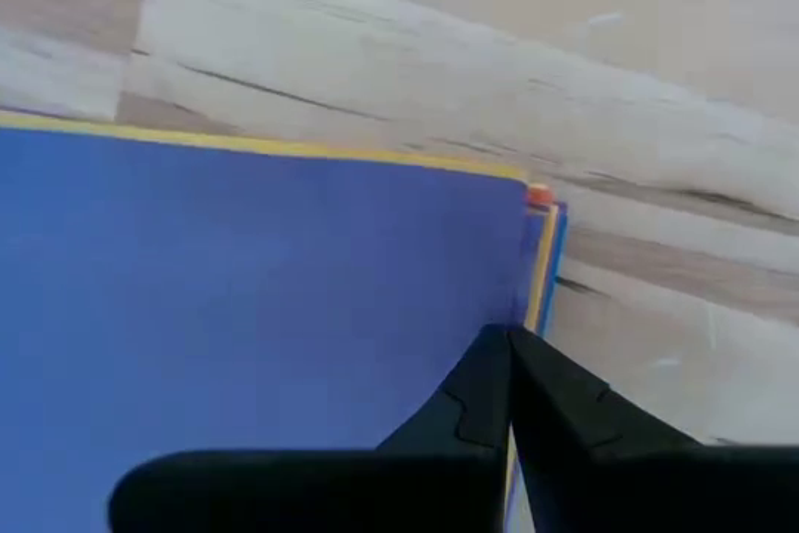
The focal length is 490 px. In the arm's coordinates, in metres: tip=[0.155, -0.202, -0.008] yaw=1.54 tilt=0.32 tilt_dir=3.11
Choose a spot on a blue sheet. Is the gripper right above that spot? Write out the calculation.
Blue sheet: at (250, 295)
Where the gripper would land: (512, 344)
Offset right in the image ≈ -0.062 m
Offset up in the image ≈ 0.012 m
Image right, in the arm's axes = (cos(yaw), sin(yaw)) = (cos(1.54), sin(1.54)) = (0.031, 1.000)
Image up, in the arm's axes = (-sin(yaw), cos(yaw)) = (-1.000, 0.031)
Move = offset right × image right + offset up × image up = -0.062 × (0.031, 1.000) + 0.012 × (-1.000, 0.031) = (-0.014, -0.062) m
New position = tip + move = (0.155, -0.202) + (-0.014, -0.062) = (0.141, -0.264) m
Distance to move = √((-0.014)² + (-0.062)²) = 0.064 m
Lined up (within 0.02 m)? 0.064 ≥ 0.02, so no
